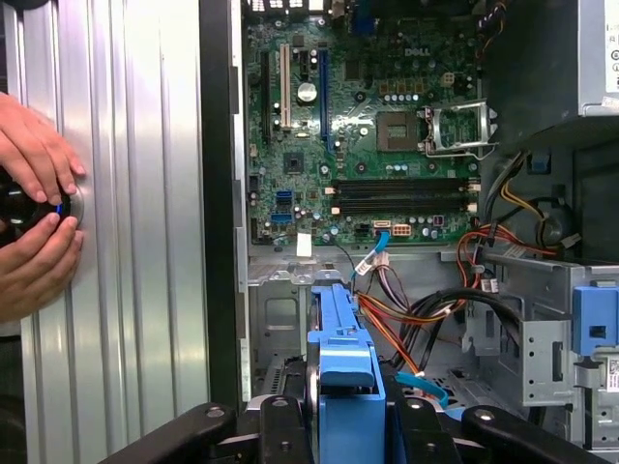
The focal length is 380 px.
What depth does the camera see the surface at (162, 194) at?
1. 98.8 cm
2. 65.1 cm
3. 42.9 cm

3

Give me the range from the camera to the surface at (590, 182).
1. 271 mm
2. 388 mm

2

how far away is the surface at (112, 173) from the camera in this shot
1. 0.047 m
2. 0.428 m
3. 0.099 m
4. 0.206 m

2

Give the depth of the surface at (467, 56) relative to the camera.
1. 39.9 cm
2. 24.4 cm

1

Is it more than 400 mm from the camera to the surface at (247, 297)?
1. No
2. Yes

1

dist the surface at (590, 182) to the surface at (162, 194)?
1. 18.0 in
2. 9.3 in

1

